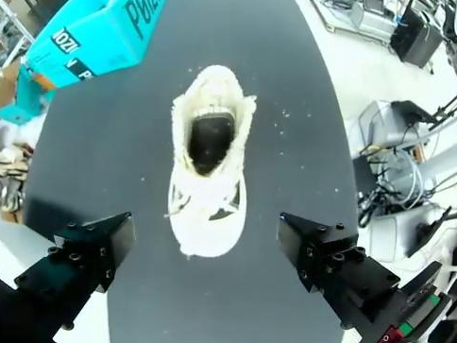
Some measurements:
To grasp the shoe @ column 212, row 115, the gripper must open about 7 cm.
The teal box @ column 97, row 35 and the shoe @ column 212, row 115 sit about 30 cm from each other.
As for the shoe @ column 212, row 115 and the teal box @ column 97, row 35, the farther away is the teal box.
